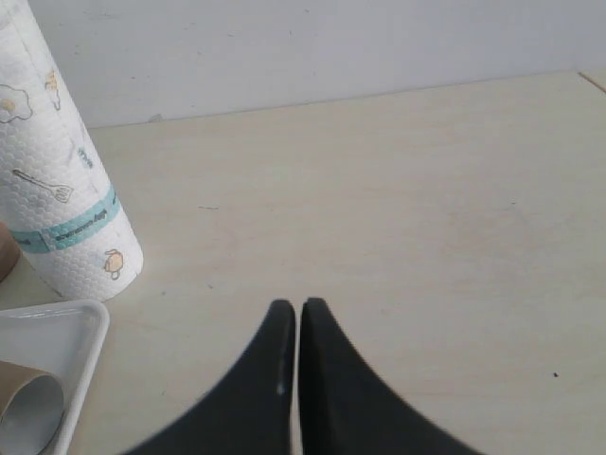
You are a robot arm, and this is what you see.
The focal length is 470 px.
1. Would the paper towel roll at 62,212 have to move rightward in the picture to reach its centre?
Yes.
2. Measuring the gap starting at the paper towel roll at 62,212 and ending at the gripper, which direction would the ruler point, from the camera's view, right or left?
Right.
